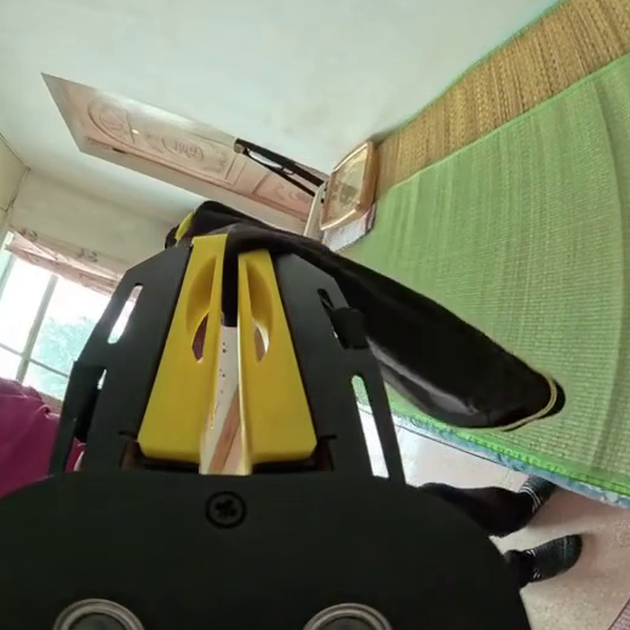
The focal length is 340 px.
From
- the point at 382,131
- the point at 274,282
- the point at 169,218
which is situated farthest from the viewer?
the point at 169,218

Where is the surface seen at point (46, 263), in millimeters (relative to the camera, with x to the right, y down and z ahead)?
(-2836, -445, 2830)

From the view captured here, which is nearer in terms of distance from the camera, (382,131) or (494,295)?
(494,295)

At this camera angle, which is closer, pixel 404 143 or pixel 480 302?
pixel 480 302

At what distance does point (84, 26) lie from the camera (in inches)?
32.06

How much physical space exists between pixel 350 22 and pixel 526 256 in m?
0.82

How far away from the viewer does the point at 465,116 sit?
0.89m

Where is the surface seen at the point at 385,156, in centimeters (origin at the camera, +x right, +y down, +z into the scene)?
(32.1, -63.8, 132.3)

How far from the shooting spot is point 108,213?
302.5 centimetres

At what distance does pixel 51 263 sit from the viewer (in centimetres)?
286.1

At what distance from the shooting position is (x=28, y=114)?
5.178 feet

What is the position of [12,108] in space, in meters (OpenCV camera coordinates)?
(-2.190, -1.467, 1.492)

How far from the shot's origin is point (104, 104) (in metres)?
1.54

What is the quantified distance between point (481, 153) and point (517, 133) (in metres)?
0.13

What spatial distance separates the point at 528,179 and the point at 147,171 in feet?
8.48

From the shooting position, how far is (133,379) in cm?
6.7

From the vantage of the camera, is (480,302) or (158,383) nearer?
(158,383)

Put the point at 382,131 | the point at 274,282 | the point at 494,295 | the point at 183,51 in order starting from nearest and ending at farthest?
1. the point at 274,282
2. the point at 494,295
3. the point at 183,51
4. the point at 382,131

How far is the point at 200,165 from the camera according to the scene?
2181 millimetres

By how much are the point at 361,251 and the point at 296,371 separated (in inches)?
51.68

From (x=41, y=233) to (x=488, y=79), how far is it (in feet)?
13.09

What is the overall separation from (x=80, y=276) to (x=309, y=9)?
3.38 m

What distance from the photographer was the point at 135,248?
3166 millimetres
